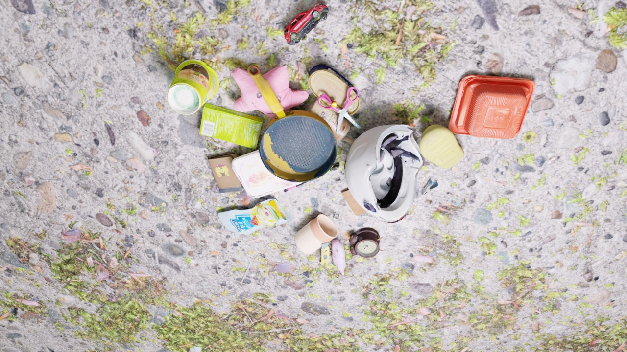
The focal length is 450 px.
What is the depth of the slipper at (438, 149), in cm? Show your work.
Edges: (424, 130), (457, 163)
Real size across the line of sight: about 12.2 cm
Apparent size = sqrt((457 - 424)^2 + (163 - 130)^2) = 47 px
Distance = focal length * real size / apparent size = 450 * 12.2 / 47 = 116.8 cm
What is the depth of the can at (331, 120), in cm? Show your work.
Edges: (311, 100), (346, 135)
Real size across the line of sight: about 12.7 cm
Apparent size = sqrt((346 - 311)^2 + (135 - 100)^2) = 49 px
Distance = focal length * real size / apparent size = 450 * 12.7 / 49 = 116.6 cm
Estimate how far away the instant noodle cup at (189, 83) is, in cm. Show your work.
Edges: (191, 59), (191, 114)
Real size across the line of sight: about 13.3 cm
Apparent size = 114 - 59 = 55 px
Distance = focal length * real size / apparent size = 450 * 13.3 / 55 = 108.8 cm
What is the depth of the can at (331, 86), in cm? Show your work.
Edges: (309, 75), (359, 100)
Real size across the line of sight: about 13.9 cm
Apparent size = sqrt((359 - 309)^2 + (100 - 75)^2) = 56 px
Distance = focal length * real size / apparent size = 450 * 13.9 / 56 = 111.7 cm
